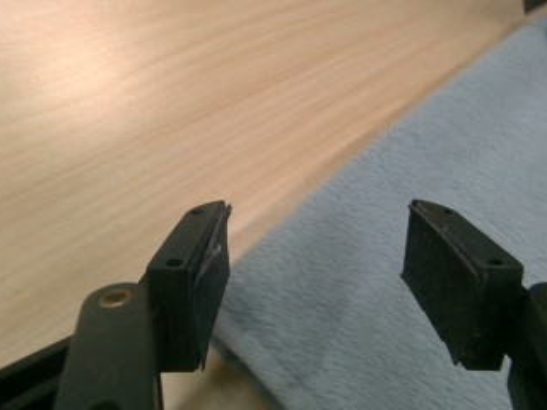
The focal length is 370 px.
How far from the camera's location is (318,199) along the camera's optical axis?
0.166 metres

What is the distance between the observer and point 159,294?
7.2cm

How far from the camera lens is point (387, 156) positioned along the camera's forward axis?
18.7 centimetres

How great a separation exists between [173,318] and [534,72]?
0.299 metres

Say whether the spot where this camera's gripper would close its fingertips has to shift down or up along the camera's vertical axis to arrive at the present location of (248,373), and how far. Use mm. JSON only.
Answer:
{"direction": "down", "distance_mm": 45}

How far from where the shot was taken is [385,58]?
0.250m

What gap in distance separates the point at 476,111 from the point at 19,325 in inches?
9.74

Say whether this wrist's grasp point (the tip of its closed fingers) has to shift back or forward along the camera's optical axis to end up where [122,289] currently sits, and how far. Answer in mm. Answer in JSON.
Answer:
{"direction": "back", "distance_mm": 44}

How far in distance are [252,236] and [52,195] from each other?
0.268 feet

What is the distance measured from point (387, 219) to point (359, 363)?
7.2cm

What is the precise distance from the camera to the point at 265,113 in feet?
0.652

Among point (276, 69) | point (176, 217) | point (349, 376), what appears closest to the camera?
point (349, 376)

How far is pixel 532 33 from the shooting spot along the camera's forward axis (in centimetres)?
28.2

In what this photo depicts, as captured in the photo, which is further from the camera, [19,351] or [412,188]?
[412,188]

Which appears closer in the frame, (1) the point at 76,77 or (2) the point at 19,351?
(2) the point at 19,351

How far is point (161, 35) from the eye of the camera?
219 millimetres

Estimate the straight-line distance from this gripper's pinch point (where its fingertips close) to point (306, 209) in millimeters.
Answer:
49

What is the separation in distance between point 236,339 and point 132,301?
5.2cm

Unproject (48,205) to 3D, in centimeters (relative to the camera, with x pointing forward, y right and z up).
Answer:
(14.7, -8.8, 0.0)

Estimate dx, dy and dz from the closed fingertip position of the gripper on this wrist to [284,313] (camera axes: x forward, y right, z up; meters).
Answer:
(0.008, -0.009, -0.028)

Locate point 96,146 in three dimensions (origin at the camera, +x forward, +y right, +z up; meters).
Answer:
(0.167, -0.079, 0.026)

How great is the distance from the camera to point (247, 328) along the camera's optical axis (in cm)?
11.4

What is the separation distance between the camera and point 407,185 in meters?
0.181

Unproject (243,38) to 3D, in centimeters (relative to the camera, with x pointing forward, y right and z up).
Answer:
(23.2, -1.9, 10.4)

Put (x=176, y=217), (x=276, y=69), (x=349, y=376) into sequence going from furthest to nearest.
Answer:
1. (x=276, y=69)
2. (x=176, y=217)
3. (x=349, y=376)
